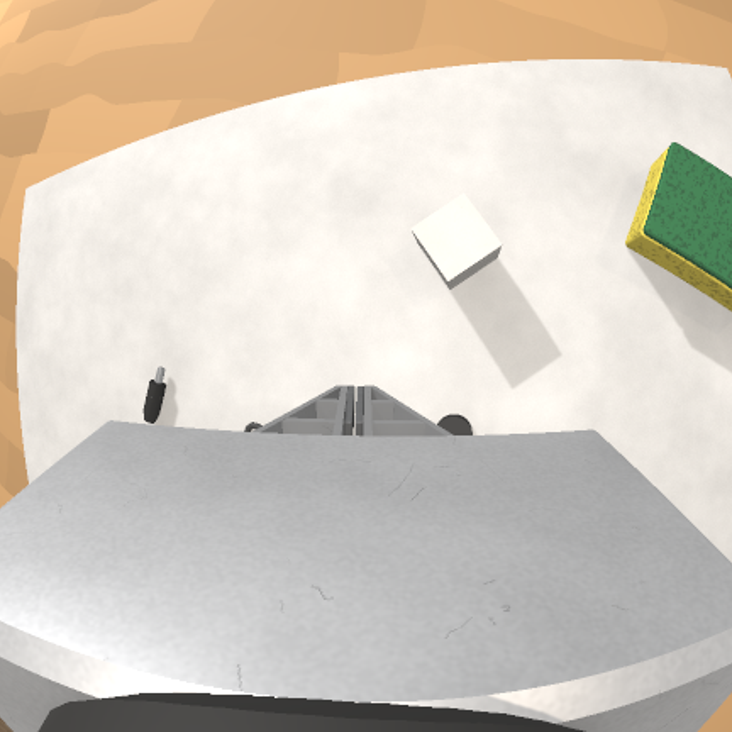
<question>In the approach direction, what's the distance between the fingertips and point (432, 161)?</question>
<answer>~12.1 centimeters</answer>
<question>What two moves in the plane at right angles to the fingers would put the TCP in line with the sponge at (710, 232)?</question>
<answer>Right 18.2 centimeters, then up 6.7 centimeters</answer>
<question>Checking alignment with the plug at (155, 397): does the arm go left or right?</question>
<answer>Left</answer>
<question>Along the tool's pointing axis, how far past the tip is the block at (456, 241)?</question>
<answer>~7.3 centimeters</answer>
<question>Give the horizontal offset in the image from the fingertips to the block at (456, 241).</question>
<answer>Right 4.8 centimeters</answer>
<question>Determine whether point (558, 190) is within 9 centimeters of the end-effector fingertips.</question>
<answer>No</answer>
